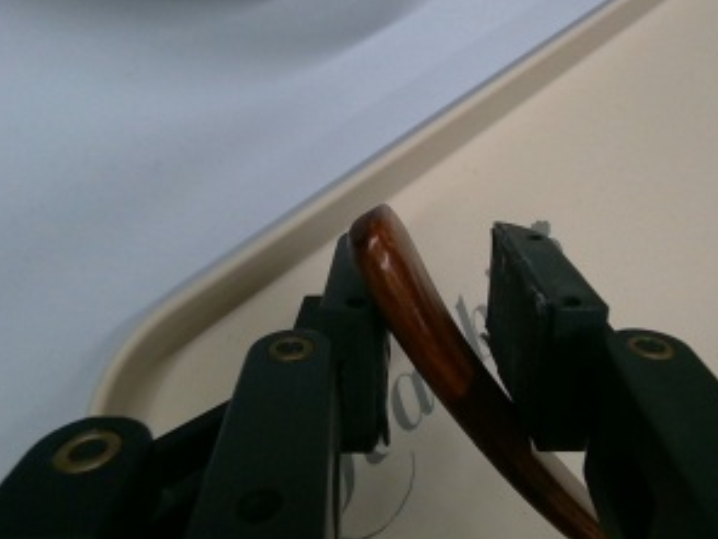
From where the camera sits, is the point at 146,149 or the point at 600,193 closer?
the point at 146,149

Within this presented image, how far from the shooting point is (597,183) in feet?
0.52

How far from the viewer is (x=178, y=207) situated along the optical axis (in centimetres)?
13.4

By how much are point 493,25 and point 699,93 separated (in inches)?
3.21

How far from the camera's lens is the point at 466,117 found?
5.67 inches

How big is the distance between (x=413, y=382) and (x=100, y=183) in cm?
9.0

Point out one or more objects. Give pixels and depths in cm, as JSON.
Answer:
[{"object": "spoon handle", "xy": [413, 307], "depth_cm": 8.4}]

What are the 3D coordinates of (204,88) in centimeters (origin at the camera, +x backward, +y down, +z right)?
(-14.5, -4.8, -4.1)

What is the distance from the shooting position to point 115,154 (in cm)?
13.5

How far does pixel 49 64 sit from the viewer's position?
138mm

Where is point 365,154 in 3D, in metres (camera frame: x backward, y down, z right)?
(-0.149, -0.032, 0.002)

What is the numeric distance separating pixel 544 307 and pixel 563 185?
0.09 meters

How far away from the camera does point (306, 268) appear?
0.434 ft

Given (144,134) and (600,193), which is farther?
(600,193)

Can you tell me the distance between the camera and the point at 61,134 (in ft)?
0.44

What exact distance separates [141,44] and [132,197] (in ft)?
0.14

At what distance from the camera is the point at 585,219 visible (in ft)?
0.51
